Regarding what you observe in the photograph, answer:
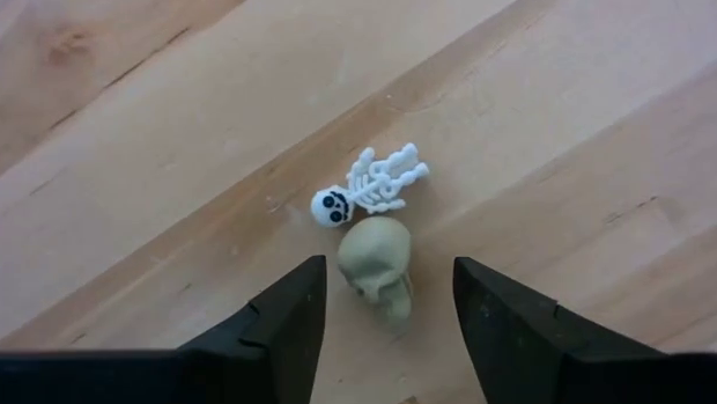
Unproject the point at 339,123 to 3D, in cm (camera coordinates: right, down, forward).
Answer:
(-0.6, -2.4, 11.4)

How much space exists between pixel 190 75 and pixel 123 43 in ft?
0.074

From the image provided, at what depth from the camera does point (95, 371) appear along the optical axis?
0.035m

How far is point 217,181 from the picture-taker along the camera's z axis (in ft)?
0.386

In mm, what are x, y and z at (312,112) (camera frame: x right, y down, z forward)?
(-14, -27, 114)

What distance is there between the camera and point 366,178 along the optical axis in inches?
4.23

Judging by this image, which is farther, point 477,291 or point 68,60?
point 68,60

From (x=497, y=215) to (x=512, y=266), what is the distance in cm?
1.7

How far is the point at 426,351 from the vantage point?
123mm

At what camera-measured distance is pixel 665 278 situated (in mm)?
117

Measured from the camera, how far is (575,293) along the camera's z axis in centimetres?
11.9

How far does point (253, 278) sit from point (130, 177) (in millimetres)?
51

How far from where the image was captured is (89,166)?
0.118m

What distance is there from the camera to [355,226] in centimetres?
10.8

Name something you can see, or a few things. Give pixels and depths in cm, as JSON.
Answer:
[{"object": "grey-tan skull", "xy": [377, 264], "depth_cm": 10.1}, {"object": "white skeleton", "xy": [375, 184], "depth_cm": 10.6}]

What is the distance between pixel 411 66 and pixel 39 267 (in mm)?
137

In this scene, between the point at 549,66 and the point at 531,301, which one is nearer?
the point at 531,301
